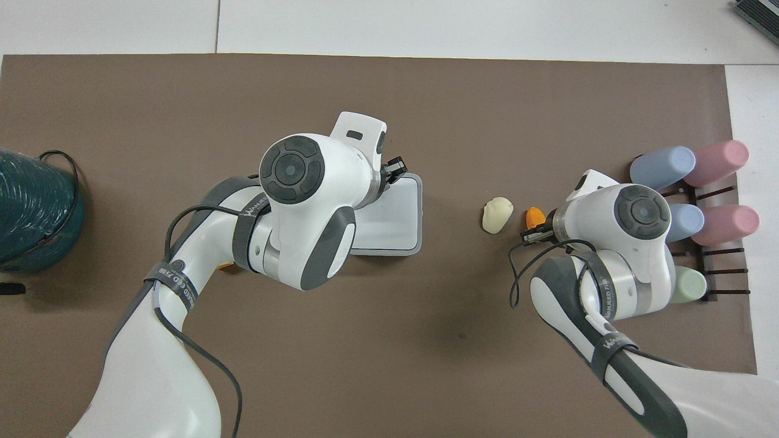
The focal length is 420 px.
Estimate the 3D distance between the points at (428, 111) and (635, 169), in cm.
45.2
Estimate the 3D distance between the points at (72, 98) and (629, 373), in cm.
115.0
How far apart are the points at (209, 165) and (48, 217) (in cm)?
29.6
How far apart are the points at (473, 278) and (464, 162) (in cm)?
24.7
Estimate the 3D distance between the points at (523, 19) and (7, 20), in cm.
116.7
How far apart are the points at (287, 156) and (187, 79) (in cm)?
65.9
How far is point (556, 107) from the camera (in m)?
0.923
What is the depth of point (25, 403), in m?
0.817
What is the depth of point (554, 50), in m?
0.938
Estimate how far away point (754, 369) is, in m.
0.849
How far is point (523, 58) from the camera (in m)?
0.933
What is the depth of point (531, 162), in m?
0.898
